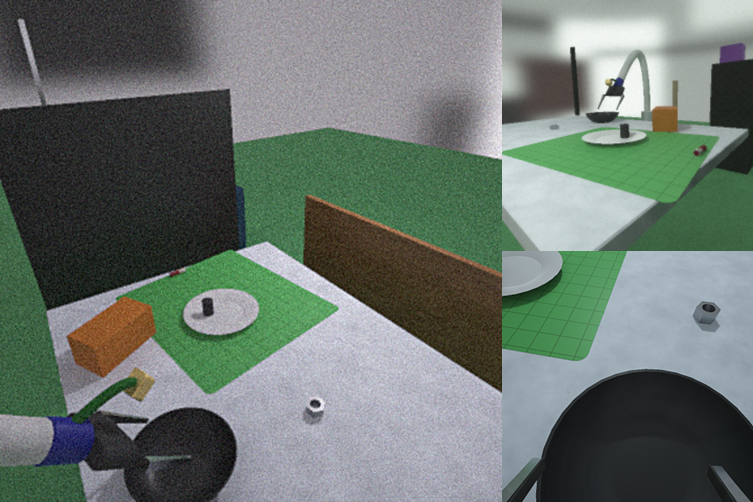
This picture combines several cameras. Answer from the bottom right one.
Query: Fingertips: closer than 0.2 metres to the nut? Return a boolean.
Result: false
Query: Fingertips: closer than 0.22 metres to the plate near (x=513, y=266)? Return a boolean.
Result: false
